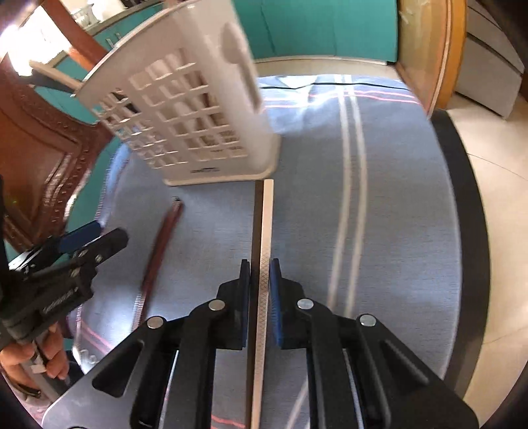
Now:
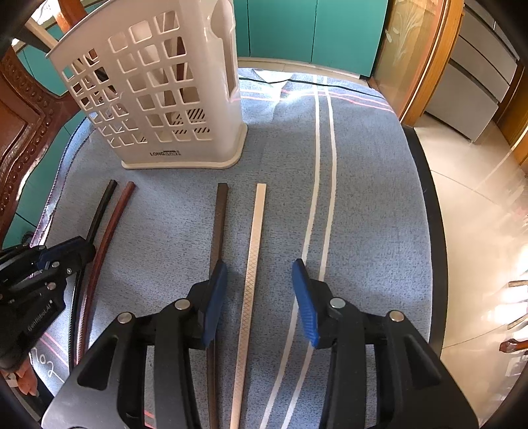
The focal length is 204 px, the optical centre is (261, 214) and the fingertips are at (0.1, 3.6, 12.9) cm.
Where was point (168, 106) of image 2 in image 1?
[200, 131]
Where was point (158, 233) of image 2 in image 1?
[205, 244]
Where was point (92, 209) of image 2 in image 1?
[140, 225]
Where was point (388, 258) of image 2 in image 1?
[418, 257]
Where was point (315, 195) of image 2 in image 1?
[347, 200]
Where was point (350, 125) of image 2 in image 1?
[377, 125]
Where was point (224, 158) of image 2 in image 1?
[261, 170]
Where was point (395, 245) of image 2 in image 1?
[424, 245]
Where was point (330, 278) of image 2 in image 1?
[361, 278]
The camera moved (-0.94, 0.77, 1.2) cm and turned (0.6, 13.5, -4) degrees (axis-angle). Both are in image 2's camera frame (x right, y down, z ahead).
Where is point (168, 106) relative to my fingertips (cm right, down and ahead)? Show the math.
Same point in image 1: (200, 131)
Lens distortion: too large to triangulate
Estimated depth ≈ 11.4 cm
Right of the camera ≈ -6.4 cm
Down from the camera ≈ -7.3 cm
Offset = (right, down, depth) − fingertips = (-6.4, -7.3, 11.4) − (0.1, 3.6, 12.9) = (-6.5, -10.9, -1.5) cm
Between the fingers? no
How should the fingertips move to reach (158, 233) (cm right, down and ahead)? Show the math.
Same point in image 1: (205, 244)
Lens distortion: too large to triangulate
Estimated depth ≈ 14.2 cm
Right of the camera ≈ -8.0 cm
Down from the camera ≈ 1.5 cm
Offset = (right, down, depth) − fingertips = (-8.0, 1.5, 14.2) − (0.1, 3.6, 12.9) = (-8.1, -2.1, 1.3) cm
Between the fingers? no
